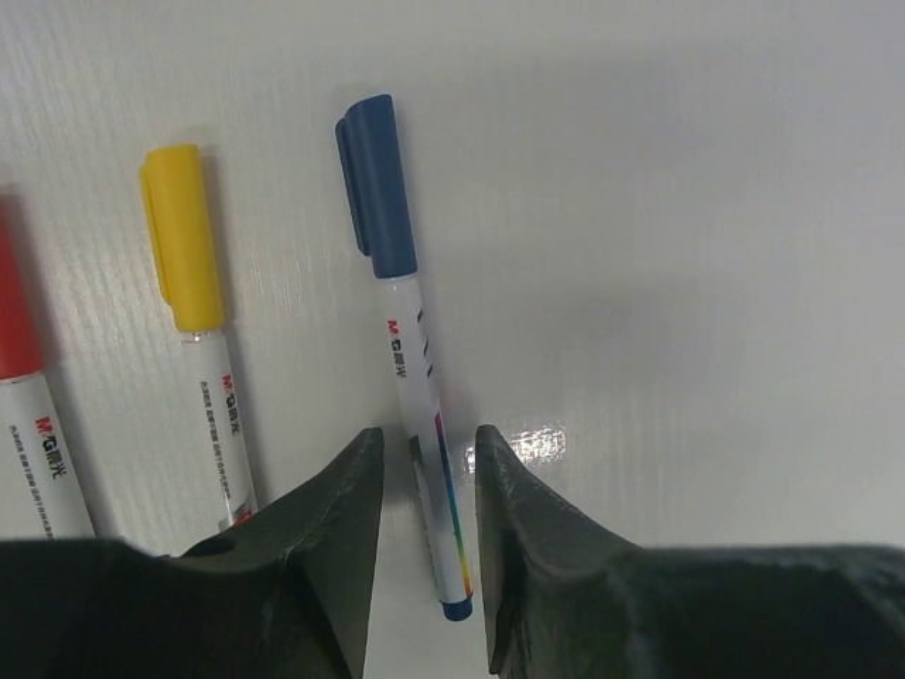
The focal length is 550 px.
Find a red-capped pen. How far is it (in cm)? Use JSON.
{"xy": [20, 371], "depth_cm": 12.4}
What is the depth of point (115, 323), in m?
0.132
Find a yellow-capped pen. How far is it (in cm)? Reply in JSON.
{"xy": [191, 283], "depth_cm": 12.6}
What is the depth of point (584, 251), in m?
0.152
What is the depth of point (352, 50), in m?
0.130
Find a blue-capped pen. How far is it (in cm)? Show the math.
Pixel: (400, 333)
Opposite edges: (361, 101), (444, 615)
Size in pixels = √((444 - 361)² + (615 - 101)²) = 521 px
Real size ≈ 13.9 cm
Depth = focal length · real size / size in pixels = 550 · 13.9 / 521 = 14.7 cm
